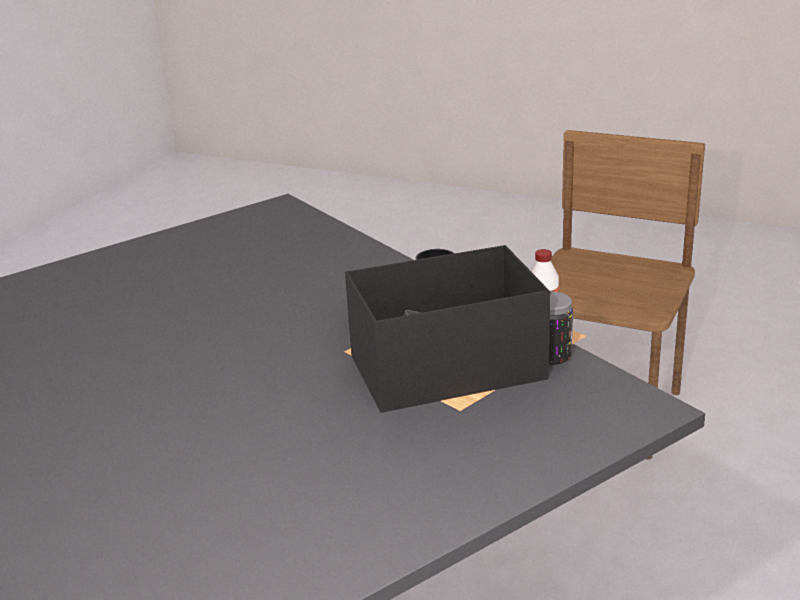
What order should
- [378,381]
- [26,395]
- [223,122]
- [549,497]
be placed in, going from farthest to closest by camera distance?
[223,122]
[26,395]
[378,381]
[549,497]

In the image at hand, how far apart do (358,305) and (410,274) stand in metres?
0.146

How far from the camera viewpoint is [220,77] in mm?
5514

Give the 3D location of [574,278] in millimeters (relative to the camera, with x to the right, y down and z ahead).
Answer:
(528, -65, 3176)

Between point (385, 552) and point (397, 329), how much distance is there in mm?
386

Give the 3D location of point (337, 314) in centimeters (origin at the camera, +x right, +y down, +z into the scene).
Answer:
(-12.2, 2.8, 205.5)

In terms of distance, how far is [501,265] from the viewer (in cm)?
191.0

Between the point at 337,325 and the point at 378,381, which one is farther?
the point at 337,325

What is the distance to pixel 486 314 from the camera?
5.614ft

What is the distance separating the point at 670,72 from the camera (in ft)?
14.731

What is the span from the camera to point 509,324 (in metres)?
1.732

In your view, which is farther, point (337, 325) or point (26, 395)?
point (337, 325)

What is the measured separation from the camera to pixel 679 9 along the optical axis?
14.309 feet

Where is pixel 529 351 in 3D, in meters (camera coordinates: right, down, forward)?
(0.218, 0.087, 1.768)

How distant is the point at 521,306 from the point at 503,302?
0.113 feet

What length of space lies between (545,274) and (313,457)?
0.552 m

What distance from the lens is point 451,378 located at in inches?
68.74

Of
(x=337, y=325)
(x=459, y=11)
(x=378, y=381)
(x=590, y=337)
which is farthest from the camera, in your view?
(x=459, y=11)

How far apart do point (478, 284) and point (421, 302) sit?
4.36 inches

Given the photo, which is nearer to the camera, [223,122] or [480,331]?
[480,331]

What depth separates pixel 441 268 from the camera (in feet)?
6.158

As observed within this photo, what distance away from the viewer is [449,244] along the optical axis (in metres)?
4.563

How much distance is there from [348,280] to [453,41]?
3.280 meters
